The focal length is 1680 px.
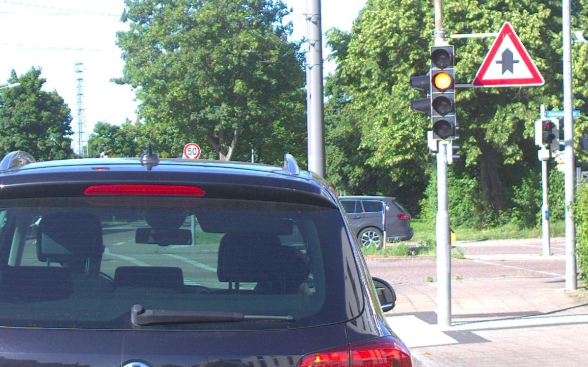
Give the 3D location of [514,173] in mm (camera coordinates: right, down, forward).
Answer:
(6876, -308, 52659)

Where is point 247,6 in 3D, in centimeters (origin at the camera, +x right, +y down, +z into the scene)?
(-186, -696, 6657)

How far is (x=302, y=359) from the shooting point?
483cm

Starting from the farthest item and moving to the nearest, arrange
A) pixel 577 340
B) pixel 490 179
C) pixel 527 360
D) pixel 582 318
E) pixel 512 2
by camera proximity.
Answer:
pixel 490 179 > pixel 512 2 > pixel 582 318 > pixel 577 340 > pixel 527 360

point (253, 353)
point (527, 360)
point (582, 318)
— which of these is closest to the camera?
point (253, 353)

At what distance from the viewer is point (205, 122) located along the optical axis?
72110mm

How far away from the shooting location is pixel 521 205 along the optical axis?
173ft

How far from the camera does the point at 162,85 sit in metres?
68.8

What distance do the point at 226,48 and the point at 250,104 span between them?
8.66 feet

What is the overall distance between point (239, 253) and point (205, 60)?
63402mm

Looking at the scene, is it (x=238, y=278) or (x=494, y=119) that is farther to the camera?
(x=494, y=119)

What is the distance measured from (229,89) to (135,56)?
16.6 ft

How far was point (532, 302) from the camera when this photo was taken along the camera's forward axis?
22.5 meters

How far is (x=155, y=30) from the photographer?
223 feet

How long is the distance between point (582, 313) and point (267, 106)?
4763cm

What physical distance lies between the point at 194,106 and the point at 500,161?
19602 mm

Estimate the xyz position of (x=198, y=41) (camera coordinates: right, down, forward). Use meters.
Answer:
(-3.81, -5.62, 66.78)

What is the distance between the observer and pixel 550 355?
608 inches

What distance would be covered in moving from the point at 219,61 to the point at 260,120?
388 cm

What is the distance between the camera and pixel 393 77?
50.8m

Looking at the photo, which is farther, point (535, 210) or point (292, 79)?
point (292, 79)

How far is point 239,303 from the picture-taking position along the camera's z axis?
186 inches

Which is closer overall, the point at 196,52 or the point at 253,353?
the point at 253,353
